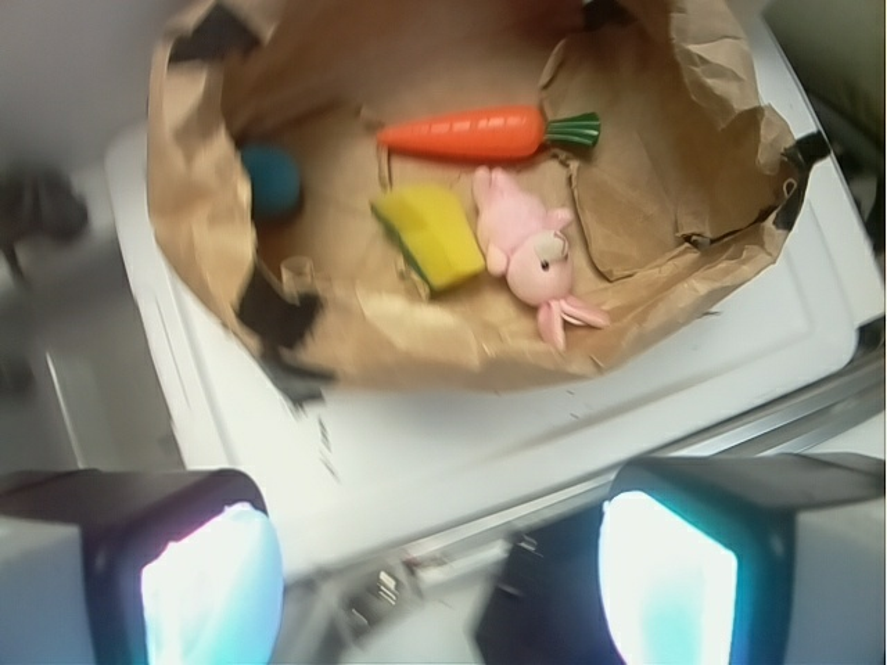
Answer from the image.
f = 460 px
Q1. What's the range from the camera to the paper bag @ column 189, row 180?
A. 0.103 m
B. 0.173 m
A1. B. 0.173 m

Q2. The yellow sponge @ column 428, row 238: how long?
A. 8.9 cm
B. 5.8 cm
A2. B. 5.8 cm

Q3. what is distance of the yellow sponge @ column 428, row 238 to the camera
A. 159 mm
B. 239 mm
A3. B. 239 mm

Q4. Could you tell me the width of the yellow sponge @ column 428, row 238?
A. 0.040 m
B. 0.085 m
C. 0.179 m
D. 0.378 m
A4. A. 0.040 m

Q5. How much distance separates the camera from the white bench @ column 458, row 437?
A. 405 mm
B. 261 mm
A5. B. 261 mm

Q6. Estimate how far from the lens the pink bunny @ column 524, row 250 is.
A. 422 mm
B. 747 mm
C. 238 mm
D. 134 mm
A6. C. 238 mm

